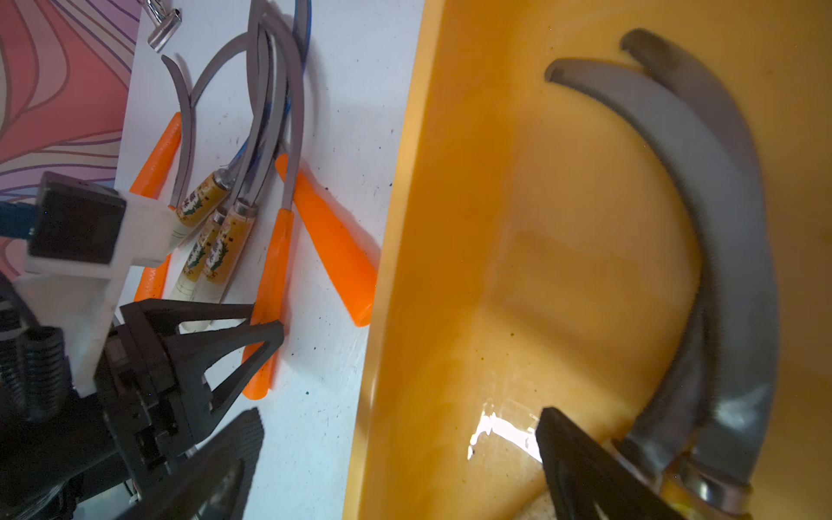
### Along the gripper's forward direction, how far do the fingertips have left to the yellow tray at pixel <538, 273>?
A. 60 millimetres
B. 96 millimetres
A

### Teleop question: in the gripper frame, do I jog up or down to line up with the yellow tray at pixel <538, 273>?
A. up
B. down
A

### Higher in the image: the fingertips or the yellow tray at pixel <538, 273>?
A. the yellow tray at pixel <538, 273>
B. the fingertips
A

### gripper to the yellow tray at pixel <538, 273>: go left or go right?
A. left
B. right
B

